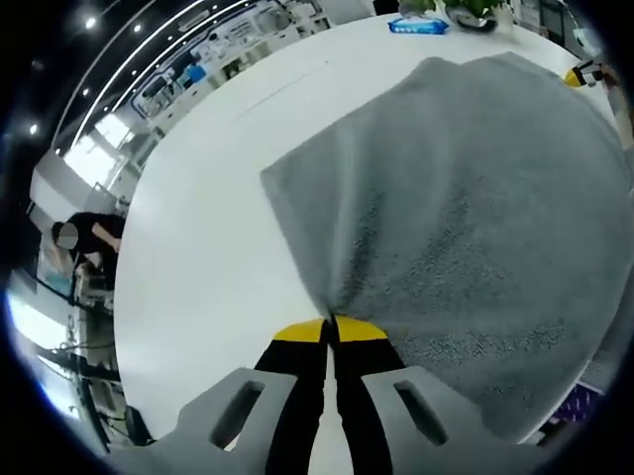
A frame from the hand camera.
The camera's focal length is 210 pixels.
Estimate how far from the lens the spot at column 148, row 275 is. (in metres) Use a full sentence.
Answer: The spot at column 148, row 275 appears at a camera distance of 0.247 m.
Estimate the distance from the camera to the spot at column 470, row 169. (in metres) Use a full sentence.
Answer: The spot at column 470, row 169 appears at a camera distance of 0.132 m.
Find the distance between the spot at column 481, row 246 and the grey towel at column 467, row 217. (in metres) Use a full sentence.
Answer: Measured point to point, the spot at column 481, row 246 and the grey towel at column 467, row 217 are 0.024 m apart.
How far back from the lens is the spot at column 321, row 103? (in metres) Use a full sentence.
Answer: The distance from the camera to the spot at column 321, row 103 is 0.256 m.
is the grey towel at column 467, row 217 nearer to camera compared to the spot at column 491, row 268
Reply YES or NO.
Answer: NO
Check: the spot at column 311, row 97 nearer than 0.4 m to camera? Reply YES or NO.
Answer: YES
